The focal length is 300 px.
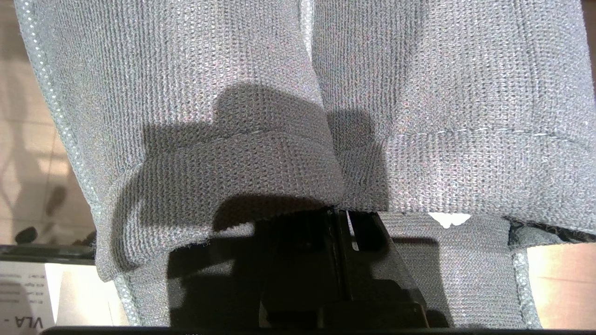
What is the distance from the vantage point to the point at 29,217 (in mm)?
597

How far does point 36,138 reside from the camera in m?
0.603

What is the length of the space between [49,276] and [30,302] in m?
0.037

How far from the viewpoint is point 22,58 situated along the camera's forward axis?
61.1 cm

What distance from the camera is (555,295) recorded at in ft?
1.932

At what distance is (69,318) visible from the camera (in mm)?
346

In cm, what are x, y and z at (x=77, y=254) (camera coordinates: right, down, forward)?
(-27.2, 10.7, 36.5)

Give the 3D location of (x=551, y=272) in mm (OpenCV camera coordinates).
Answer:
(510, 211, 592)

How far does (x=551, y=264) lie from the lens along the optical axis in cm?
59.3

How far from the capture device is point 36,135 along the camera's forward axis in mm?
603

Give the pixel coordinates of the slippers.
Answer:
(260, 107)

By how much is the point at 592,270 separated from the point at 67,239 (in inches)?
41.59

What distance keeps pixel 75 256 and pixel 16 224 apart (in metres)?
0.376

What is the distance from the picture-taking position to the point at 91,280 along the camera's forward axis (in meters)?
0.349
